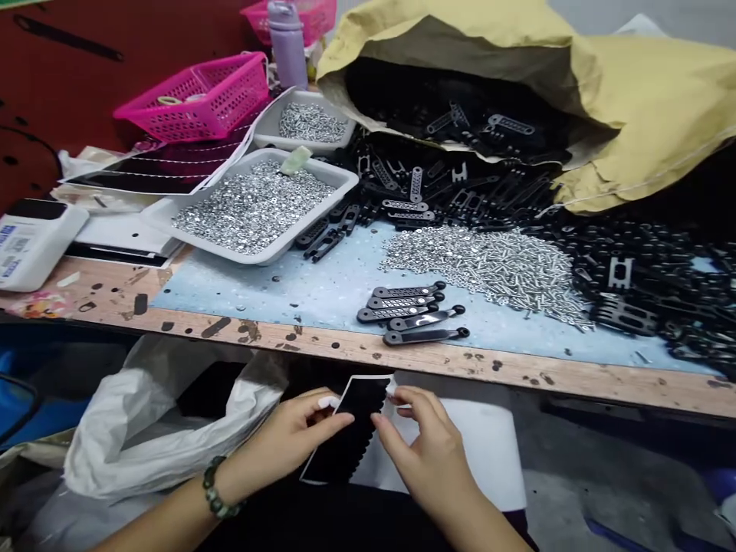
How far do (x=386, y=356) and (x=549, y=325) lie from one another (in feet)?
0.727

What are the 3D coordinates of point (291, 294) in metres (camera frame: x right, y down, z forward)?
(-0.097, 0.032, 0.308)

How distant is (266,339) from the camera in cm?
27.4

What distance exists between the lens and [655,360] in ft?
0.988

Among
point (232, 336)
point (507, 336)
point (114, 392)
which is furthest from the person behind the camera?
point (114, 392)

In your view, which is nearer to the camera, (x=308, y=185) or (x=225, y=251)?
(x=225, y=251)

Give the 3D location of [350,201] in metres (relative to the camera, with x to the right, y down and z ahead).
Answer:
(-0.029, -0.158, 0.386)

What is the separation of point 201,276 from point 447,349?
33.3 centimetres

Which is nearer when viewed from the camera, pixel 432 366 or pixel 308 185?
pixel 432 366

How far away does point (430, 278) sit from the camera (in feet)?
1.123

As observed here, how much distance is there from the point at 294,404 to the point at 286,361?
0.195 m

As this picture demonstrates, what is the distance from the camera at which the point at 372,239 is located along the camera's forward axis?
1.235 feet

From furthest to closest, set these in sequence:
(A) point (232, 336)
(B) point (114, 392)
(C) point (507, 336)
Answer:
(B) point (114, 392), (C) point (507, 336), (A) point (232, 336)

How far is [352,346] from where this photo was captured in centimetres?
27.9

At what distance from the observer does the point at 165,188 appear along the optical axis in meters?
0.438

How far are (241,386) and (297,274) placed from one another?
0.251m

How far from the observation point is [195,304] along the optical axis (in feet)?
0.947

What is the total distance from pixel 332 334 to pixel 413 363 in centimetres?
10.2

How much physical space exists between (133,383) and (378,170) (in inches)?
23.08

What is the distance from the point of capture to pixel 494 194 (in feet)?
1.346

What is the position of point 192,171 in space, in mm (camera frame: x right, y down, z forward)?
(-323, -256, 442)

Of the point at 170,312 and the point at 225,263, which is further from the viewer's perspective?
the point at 225,263

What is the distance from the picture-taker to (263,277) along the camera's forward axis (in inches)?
12.62
